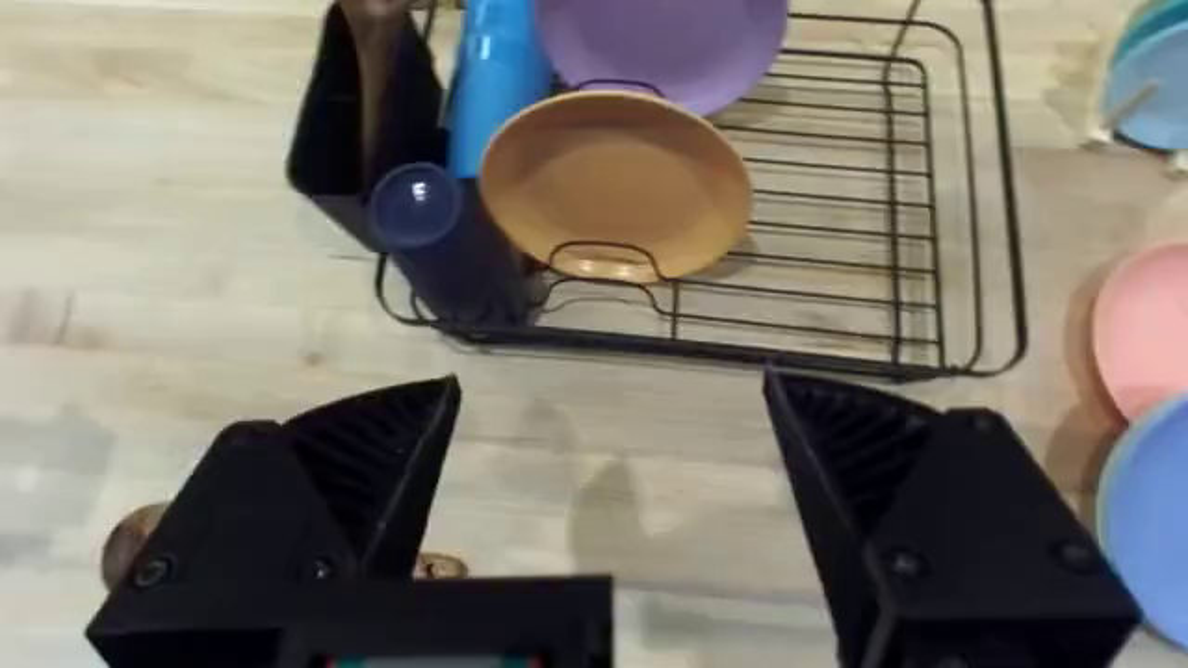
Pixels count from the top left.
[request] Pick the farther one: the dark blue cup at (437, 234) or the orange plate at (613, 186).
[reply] The orange plate.
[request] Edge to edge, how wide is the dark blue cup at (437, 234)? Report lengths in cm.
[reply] It measures about 5.8 centimetres.
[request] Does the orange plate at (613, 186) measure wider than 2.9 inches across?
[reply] Yes
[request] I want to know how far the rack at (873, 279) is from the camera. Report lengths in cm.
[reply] That's 52.0 centimetres.
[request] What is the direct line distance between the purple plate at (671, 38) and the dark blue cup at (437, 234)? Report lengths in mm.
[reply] Roughly 251 millimetres in a straight line.
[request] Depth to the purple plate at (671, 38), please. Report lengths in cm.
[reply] It's roughly 49.5 centimetres from the lens.
